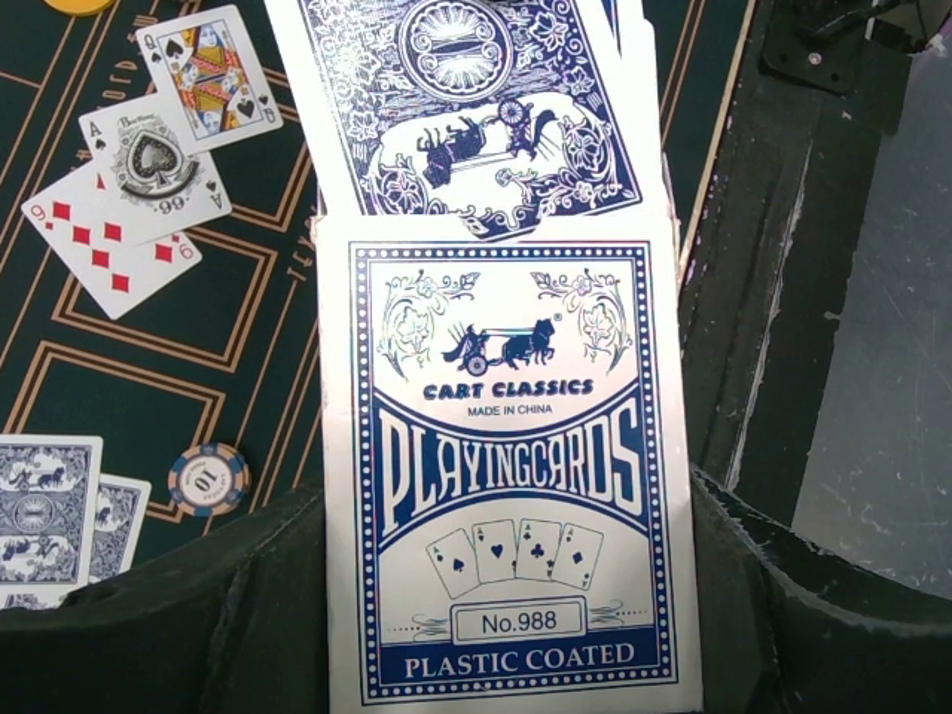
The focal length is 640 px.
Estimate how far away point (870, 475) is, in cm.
42.9
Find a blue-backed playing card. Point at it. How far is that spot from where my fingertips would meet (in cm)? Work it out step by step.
Where the fingertips would meet: pixel (519, 467), depth ≈ 14.8 cm
Blue-backed playing card: pixel (30, 536), depth ≈ 35.5 cm
Forward = object depth - fingertip depth = 35.5 - 14.8 = 20.7 cm
Right of the fingertips ≈ -28.7 cm
Down from the fingertips ≈ 7.3 cm
Total distance = sqrt(forward^2 + right^2 + down^2) = sqrt(20.7^2 + (-28.7)^2 + 7.3^2) = 36.1 cm
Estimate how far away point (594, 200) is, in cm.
11.9
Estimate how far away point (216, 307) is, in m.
0.384
